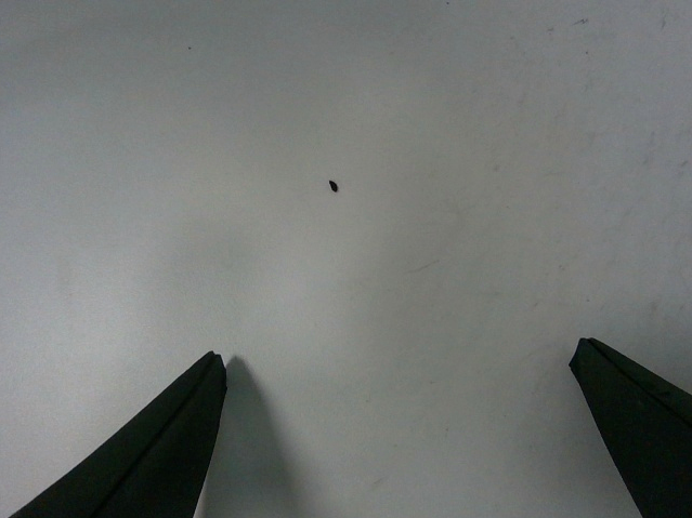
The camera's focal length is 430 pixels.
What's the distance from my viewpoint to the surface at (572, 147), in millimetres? Roughly 112 mm.
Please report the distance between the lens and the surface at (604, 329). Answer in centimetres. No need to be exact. Roughly 10 cm.
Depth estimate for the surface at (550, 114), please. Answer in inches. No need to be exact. Roughly 4 in.
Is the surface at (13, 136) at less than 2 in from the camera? Nope.
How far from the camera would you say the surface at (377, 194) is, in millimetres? Roughly 108 mm.
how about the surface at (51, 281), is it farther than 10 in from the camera Nope.
